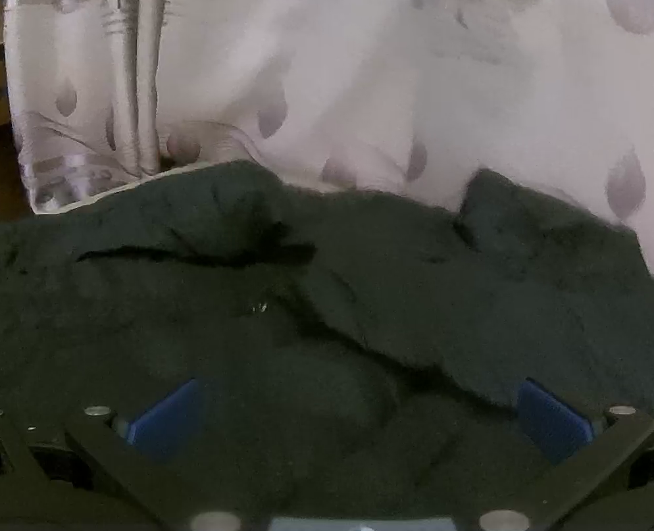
Looking through the camera, the spot at pixel (x=648, y=44) is about 0.466 m away.
Looking through the camera, the large black jacket at (x=340, y=310) is about 0.383 m away.
Looking through the camera, the spot at pixel (x=434, y=385) is about 0.324 m away.
Looking through the camera, the pale curtain at (x=432, y=21) is about 0.554 m away.
